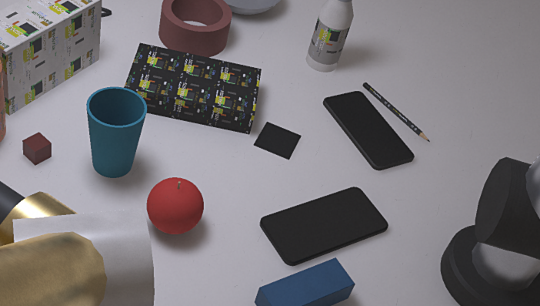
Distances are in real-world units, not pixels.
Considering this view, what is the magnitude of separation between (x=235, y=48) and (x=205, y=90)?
0.157 metres

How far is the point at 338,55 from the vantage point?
1.100 metres

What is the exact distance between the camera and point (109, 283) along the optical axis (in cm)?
61.2

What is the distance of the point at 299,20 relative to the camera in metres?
1.193

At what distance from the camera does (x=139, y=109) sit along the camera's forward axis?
2.812ft

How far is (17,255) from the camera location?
516 millimetres

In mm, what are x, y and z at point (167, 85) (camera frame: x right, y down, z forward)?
(-134, -88, 964)

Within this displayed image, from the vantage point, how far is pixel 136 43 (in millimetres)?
1068

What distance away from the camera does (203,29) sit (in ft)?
3.424

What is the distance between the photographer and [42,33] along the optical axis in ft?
2.914

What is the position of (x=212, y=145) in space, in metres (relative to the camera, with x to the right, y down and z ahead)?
(-0.074, -0.010, 0.956)

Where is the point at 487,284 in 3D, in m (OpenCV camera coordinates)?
(0.245, 0.148, 0.842)

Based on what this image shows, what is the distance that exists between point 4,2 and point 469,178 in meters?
0.708

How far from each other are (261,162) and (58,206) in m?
0.350

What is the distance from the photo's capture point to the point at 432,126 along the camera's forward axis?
1074 mm

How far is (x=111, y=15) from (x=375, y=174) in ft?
1.504

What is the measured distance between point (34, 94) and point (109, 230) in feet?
1.244

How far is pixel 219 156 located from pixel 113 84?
0.606ft
